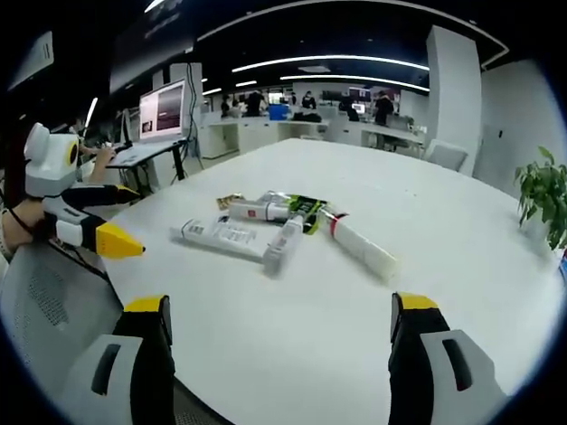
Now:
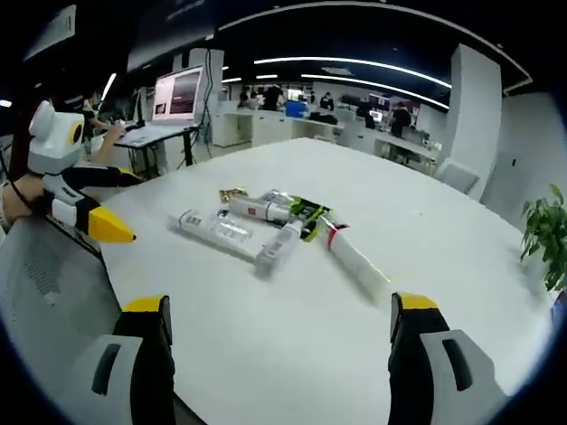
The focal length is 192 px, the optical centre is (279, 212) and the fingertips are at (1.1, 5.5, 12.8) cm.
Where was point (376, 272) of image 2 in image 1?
[381, 253]
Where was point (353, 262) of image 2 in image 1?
[358, 248]
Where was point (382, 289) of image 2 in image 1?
[388, 268]
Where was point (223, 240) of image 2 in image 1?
[228, 243]
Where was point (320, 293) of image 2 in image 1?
[330, 281]
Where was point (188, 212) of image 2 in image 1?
[189, 222]
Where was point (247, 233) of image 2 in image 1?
[250, 234]
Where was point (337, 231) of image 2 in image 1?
[338, 221]
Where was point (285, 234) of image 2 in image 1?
[288, 230]
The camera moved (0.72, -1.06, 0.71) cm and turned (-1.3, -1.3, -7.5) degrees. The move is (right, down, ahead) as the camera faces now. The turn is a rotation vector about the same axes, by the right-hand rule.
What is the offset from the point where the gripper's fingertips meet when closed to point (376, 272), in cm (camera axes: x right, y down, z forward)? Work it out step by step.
Match in image 1: (381, 253)
Lens distortion: too large to triangulate
Depth ≈ 22.1 cm
Right of the camera ≈ 12.8 cm
Down from the camera ≈ 8.0 cm
From the fingertips = (right, down, depth) - fingertips = (12.8, 8.0, 22.1) - (1.1, 5.5, 12.8) = (11.7, 2.5, 9.3) cm
Between the fingers? no
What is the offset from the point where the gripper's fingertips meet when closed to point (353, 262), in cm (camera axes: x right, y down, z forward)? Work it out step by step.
Match in image 1: (358, 248)
Lens distortion: small
Without the rotation = (358, 248) rotated by (1.3, 1.3, 7.5) degrees = (358, 254)
Parallax in y = 254 - 262 = -8 px, too small to triangulate
Depth ≈ 25.6 cm
Right of the camera ≈ 10.6 cm
Down from the camera ≈ 7.3 cm
From the fingertips = (right, down, depth) - fingertips = (10.6, 7.3, 25.6) - (1.1, 5.5, 12.8) = (9.5, 1.8, 12.8) cm
Between the fingers? no
